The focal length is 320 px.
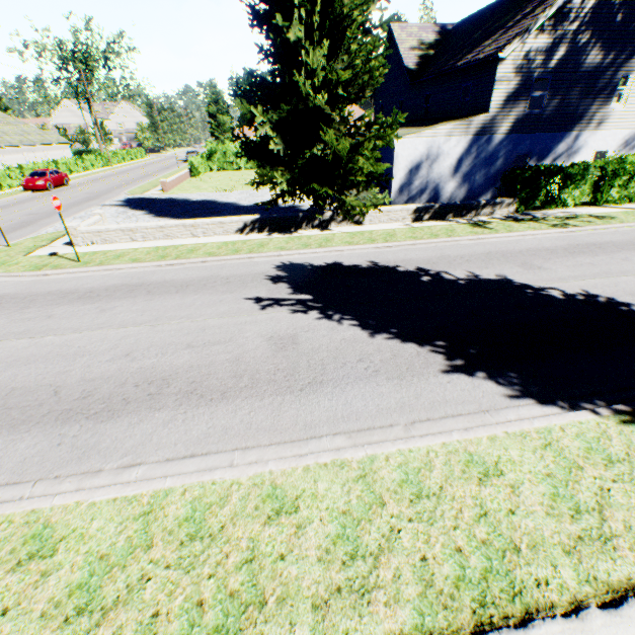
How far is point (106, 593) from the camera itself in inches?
128

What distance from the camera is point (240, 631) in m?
2.98

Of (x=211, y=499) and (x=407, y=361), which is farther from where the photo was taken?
(x=407, y=361)

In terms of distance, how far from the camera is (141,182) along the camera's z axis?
32.6 meters

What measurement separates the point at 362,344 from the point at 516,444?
3.25 metres

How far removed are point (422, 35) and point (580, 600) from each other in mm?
34769

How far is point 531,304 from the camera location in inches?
323

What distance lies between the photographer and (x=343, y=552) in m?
3.49

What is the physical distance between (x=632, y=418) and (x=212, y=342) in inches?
297

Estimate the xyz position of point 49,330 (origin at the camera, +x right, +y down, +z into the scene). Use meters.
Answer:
(-6.52, 0.32, 7.95)

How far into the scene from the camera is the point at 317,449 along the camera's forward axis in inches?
187

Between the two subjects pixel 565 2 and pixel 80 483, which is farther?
pixel 565 2

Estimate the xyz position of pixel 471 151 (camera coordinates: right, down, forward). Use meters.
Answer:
(8.44, -9.09, 17.59)

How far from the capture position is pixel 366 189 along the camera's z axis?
46.1 feet

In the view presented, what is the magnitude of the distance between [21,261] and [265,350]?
1164 cm

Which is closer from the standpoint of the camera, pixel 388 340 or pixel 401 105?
pixel 388 340

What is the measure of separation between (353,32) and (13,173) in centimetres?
3668

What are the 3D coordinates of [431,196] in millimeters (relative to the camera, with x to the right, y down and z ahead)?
(6593, -6927, 18495)

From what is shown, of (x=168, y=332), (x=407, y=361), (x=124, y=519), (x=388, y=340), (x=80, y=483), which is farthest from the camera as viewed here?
(x=168, y=332)

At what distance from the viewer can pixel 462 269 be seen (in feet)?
33.9

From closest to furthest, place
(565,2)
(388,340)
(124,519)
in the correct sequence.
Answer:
(124,519) → (388,340) → (565,2)

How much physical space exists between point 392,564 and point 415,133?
18.7m

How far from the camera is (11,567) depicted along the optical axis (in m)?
3.49
